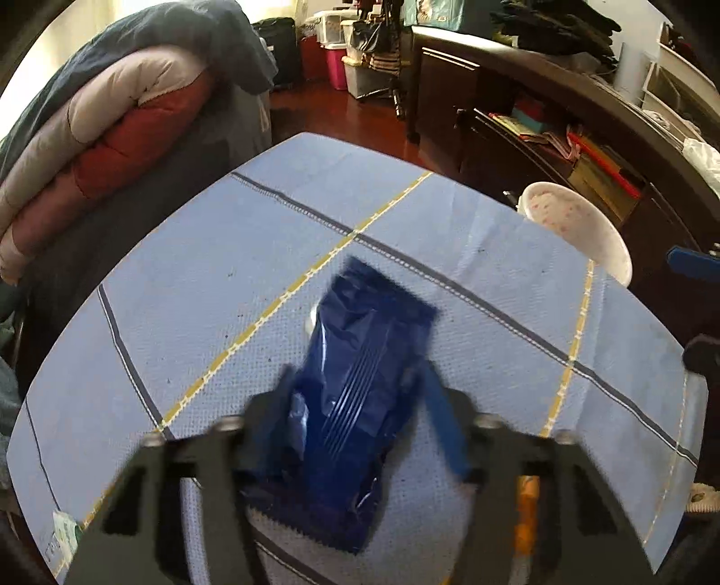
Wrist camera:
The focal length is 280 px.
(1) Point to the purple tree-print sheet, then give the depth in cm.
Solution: The camera can't see the purple tree-print sheet from here.
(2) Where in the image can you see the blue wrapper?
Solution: [360, 405]
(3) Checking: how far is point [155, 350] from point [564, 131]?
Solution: My estimate is 107.8 cm.
